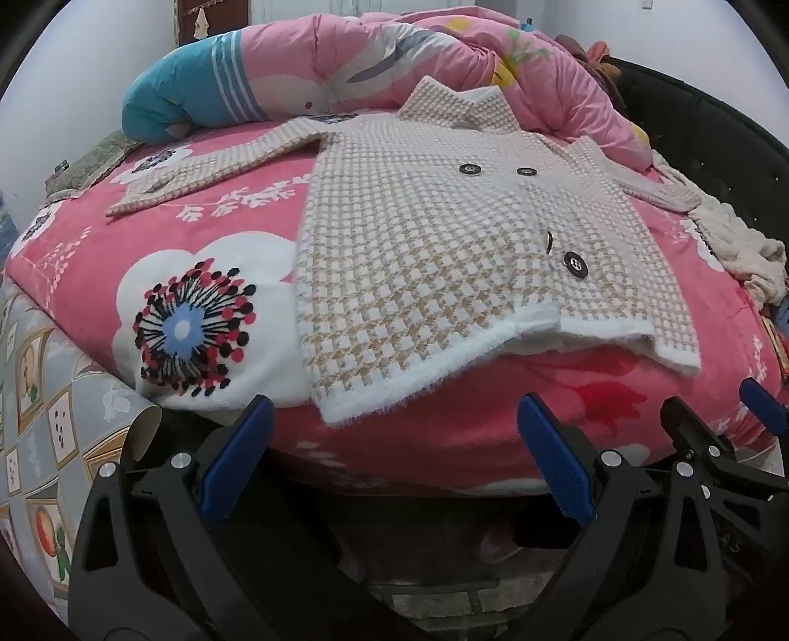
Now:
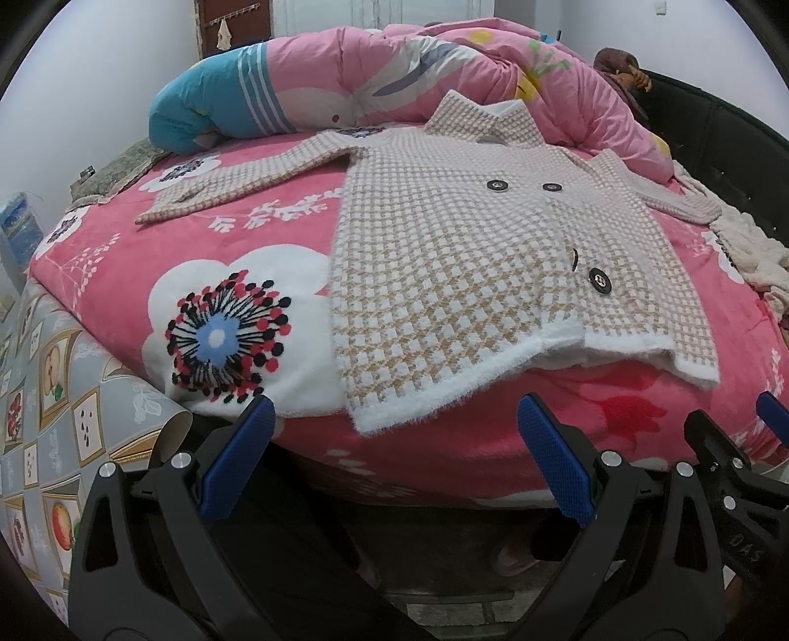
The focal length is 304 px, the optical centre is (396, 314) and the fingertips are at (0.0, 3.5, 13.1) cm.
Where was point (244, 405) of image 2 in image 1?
[213, 398]
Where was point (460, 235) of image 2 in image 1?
[429, 218]
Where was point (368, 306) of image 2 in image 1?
[334, 291]
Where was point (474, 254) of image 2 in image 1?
[443, 236]
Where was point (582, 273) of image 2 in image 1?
[557, 256]
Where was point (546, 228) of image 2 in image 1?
[519, 210]
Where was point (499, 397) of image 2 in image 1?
[472, 384]
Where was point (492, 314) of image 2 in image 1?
[462, 297]
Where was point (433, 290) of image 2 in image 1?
[400, 273]
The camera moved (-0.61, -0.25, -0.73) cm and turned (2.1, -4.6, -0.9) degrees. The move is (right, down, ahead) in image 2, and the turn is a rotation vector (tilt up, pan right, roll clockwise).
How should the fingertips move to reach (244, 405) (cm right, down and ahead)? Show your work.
In image 1: (213, 398)
Lens distortion: too large to triangulate
Depth by eye ≈ 20.6 cm
Right of the camera ≈ -11.7 cm
Down from the camera ≈ 7.0 cm
Offset = (right, down, depth) - fingertips = (-11.7, 7.0, 20.6) - (0.0, 3.5, 13.1) = (-11.7, 3.5, 7.5) cm
Would the fingertips close on that exact spot? no
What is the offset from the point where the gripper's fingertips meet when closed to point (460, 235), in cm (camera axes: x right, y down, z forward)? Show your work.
In image 1: (429, 218)
Lens distortion: small
Corrected for the turn = (429, 218) rotated by (-2.1, 4.6, 0.9) degrees = (455, 230)
Parallax in x = 455 - 460 = -5 px, too small to triangulate
Depth by eye ≈ 24.5 cm
Right of the camera ≈ 5.3 cm
Down from the camera ≈ -6.5 cm
Offset = (right, down, depth) - fingertips = (5.3, -6.5, 24.5) - (0.0, 3.5, 13.1) = (5.3, -10.0, 11.4) cm
Would the fingertips close on that exact spot? no
